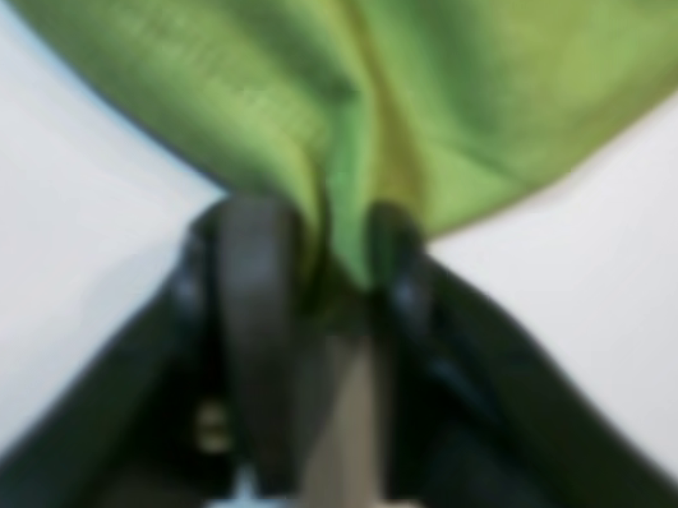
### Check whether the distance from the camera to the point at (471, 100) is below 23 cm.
yes

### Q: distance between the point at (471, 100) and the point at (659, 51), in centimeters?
2.9 cm

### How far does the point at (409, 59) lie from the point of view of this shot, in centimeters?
10.3 cm

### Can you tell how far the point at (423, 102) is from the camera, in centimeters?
10.3 cm

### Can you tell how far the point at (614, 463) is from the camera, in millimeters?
63 mm

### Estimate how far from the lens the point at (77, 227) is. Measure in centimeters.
10.3 cm

